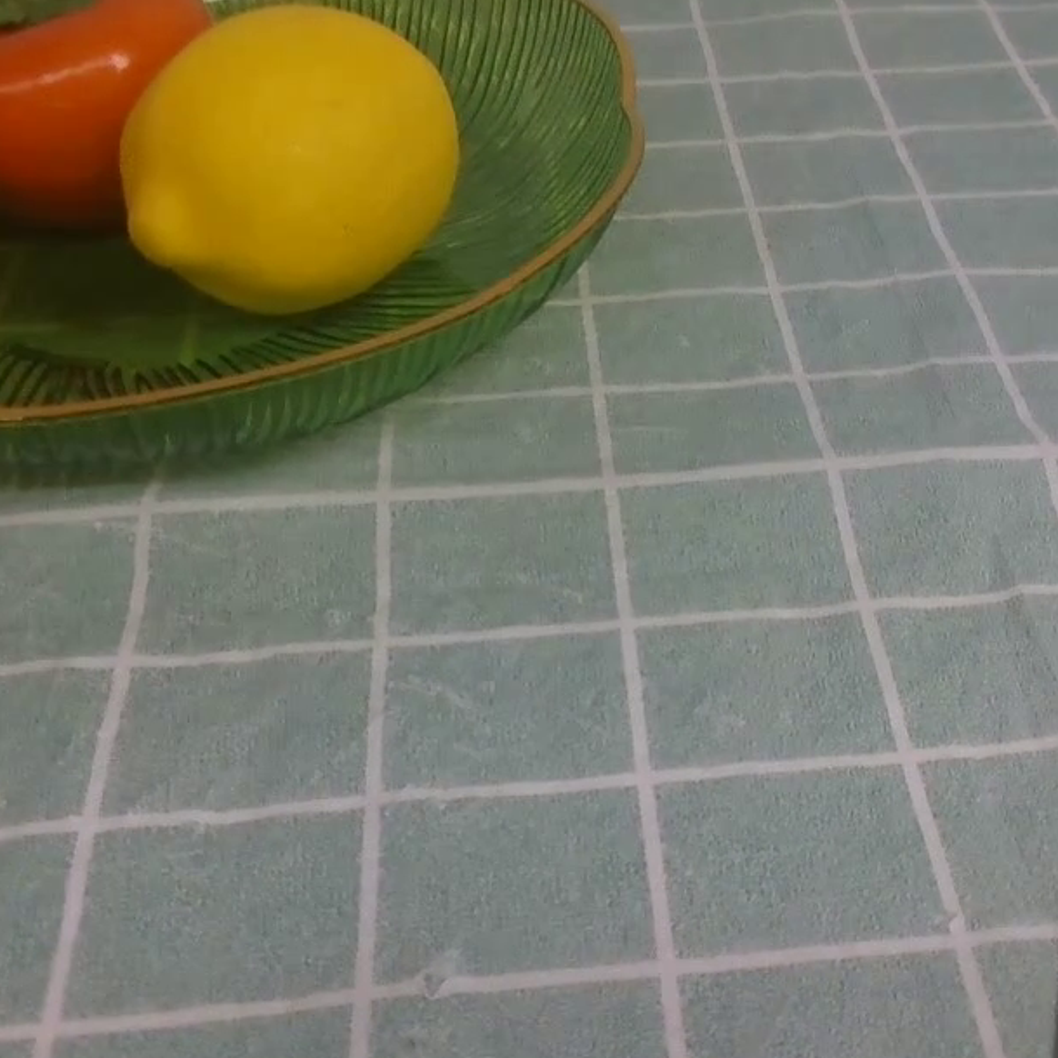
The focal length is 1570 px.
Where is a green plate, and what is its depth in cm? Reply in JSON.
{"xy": [211, 393], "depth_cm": 30.9}
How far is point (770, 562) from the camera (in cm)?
32.6
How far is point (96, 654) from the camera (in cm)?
30.5
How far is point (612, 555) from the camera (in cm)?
32.7
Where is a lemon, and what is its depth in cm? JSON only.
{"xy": [289, 132], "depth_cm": 35.8}
